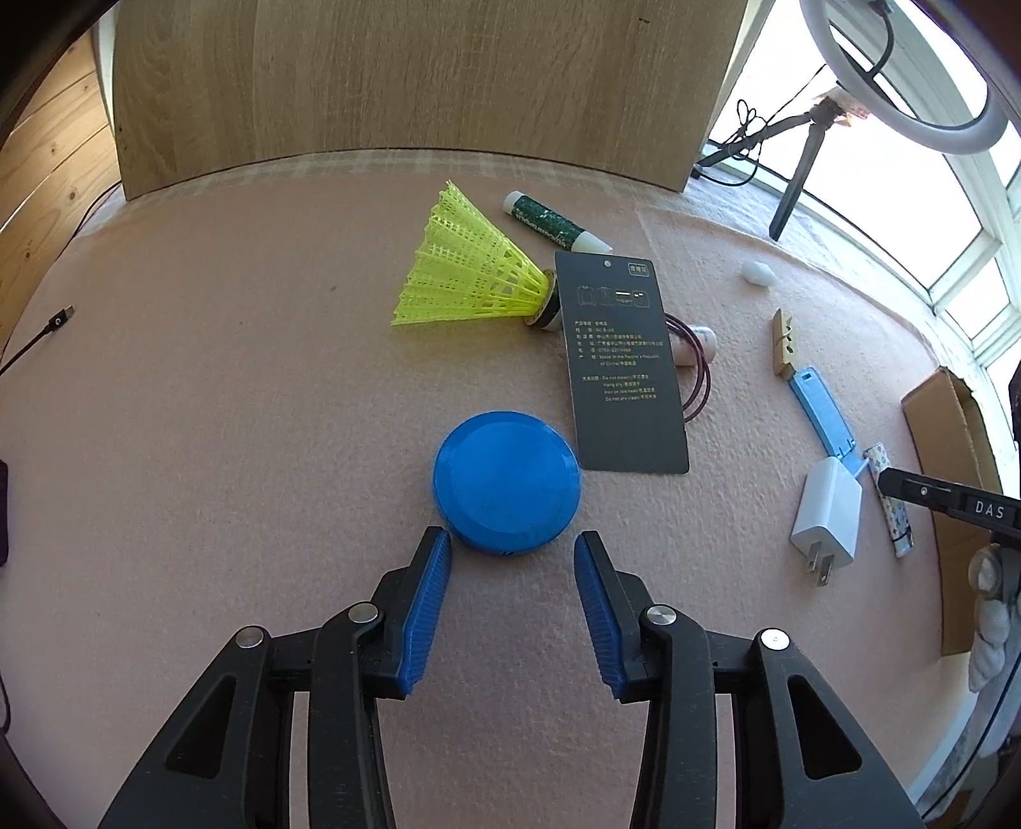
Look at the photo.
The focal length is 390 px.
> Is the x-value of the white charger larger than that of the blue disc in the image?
Yes
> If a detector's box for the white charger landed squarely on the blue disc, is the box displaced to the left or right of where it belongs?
Left
